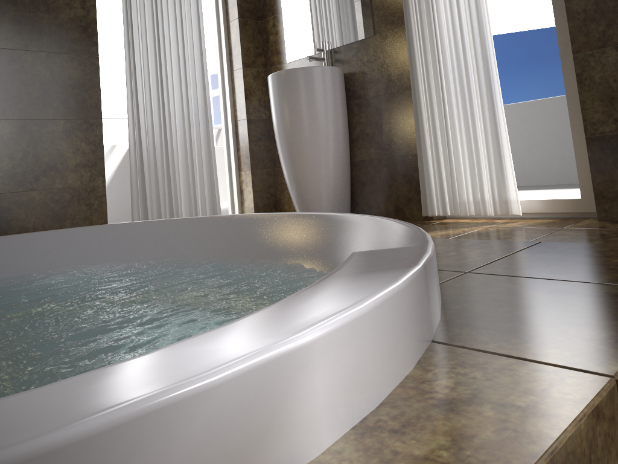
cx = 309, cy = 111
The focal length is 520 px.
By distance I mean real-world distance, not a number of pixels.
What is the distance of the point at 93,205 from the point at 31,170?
1.20 feet

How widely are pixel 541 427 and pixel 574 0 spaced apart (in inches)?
87.4

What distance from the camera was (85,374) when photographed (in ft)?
1.21

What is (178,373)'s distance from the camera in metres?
0.35

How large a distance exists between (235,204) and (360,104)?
1188 mm

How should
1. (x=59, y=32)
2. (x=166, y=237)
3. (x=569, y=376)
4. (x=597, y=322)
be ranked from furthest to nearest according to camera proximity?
(x=59, y=32) → (x=166, y=237) → (x=597, y=322) → (x=569, y=376)

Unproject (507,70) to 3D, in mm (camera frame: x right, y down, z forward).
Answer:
(6206, -1294, 16278)

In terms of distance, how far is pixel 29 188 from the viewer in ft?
8.50

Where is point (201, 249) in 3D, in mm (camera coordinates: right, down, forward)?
(-345, 442, 1672)

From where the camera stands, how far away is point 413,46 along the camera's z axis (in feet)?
9.18

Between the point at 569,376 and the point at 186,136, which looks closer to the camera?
the point at 569,376

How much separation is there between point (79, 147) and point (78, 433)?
274cm

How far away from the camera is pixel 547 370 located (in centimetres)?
50

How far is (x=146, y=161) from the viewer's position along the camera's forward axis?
2986 millimetres

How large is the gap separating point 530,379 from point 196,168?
2879 mm

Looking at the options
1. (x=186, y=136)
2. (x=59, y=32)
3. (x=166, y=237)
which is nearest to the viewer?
(x=166, y=237)

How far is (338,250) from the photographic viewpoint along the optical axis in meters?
1.28

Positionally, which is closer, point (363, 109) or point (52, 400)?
point (52, 400)

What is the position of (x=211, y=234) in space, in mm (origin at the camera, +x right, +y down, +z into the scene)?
(-317, 397, 1695)

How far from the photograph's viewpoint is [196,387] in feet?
1.07

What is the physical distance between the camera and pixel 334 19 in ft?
10.7

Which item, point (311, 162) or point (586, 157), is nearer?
point (586, 157)

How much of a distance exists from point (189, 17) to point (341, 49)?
3.27ft
